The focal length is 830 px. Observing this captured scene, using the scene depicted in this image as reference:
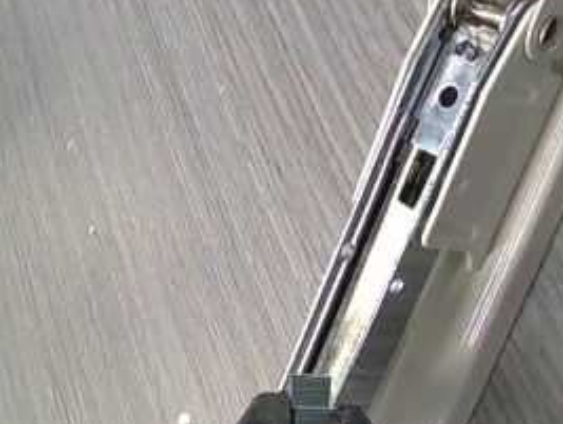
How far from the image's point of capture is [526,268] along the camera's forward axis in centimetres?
15.8

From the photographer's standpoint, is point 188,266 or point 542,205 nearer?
point 542,205

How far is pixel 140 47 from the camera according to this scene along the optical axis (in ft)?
0.90

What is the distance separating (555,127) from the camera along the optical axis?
151mm

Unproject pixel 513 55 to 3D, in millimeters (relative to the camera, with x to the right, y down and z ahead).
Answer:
(39, -26, 142)

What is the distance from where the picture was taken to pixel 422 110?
150mm

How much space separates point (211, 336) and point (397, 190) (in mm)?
100

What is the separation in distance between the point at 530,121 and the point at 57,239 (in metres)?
0.20

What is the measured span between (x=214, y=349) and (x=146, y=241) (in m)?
0.05

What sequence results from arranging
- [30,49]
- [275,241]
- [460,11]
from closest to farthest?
[460,11], [275,241], [30,49]

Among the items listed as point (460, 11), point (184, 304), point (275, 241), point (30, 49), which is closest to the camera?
point (460, 11)

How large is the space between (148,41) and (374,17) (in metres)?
0.10

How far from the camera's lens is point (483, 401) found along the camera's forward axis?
0.17 m

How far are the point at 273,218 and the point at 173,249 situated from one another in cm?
4.5

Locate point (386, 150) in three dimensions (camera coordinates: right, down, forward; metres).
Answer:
(0.019, -0.011, 0.152)

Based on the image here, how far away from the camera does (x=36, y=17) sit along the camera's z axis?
0.33 metres

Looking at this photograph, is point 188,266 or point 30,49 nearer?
point 188,266

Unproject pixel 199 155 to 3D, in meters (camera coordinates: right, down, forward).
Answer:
(-0.024, -0.016, 0.246)

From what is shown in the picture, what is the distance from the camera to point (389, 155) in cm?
15.2

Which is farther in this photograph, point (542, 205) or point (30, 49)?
point (30, 49)

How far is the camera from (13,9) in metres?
0.34

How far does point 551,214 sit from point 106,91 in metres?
0.18

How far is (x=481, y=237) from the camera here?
6.11 inches
